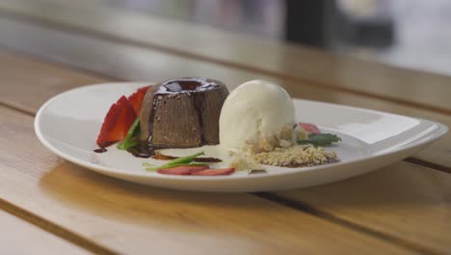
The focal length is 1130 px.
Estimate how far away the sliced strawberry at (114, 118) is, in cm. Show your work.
Endpoints: (129, 101), (100, 147)
Actual size ~ 3.9 cm
Size in the image = sqrt((129 - 100)**2 + (147 - 101)**2) = 54 px
Distance from the camera = focal length * actual size / size in the image = 1130 * 3.9 / 54 = 81.6 cm
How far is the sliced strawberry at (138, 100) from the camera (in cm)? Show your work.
Endpoints: (148, 85), (136, 115)
Actual size ~ 2.4 cm
Size in the image = sqrt((148 - 136)**2 + (115 - 85)**2) = 32 px
Distance from the camera = focal length * actual size / size in the image = 1130 * 2.4 / 32 = 84.8 cm
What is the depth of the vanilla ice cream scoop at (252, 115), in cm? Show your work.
Endpoints: (219, 117), (295, 117)
Actual size ~ 5.2 cm
Size in the image = 295 - 219 = 76 px
Distance from the camera = focal length * actual size / size in the image = 1130 * 5.2 / 76 = 77.3 cm
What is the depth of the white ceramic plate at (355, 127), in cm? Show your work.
Endpoints: (36, 112), (418, 151)
Actual size ~ 26.7 cm
Size in the image = sqrt((418 - 36)**2 + (151 - 112)**2) = 384 px
Distance from the camera = focal length * actual size / size in the image = 1130 * 26.7 / 384 = 78.6 cm
